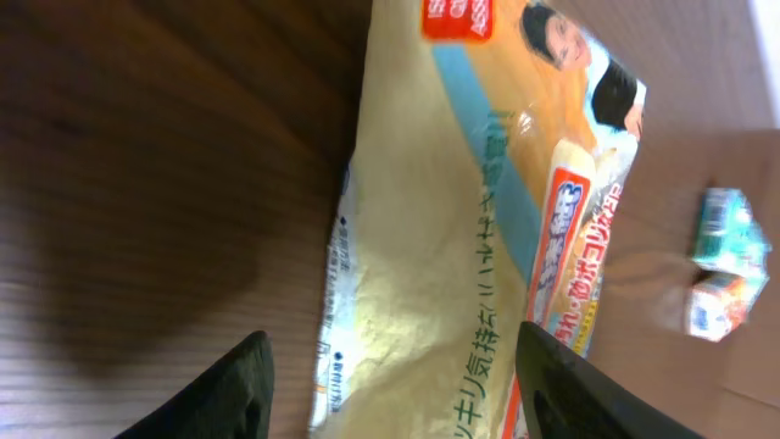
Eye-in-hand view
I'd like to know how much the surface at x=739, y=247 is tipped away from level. 14°
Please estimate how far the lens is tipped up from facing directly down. 40°
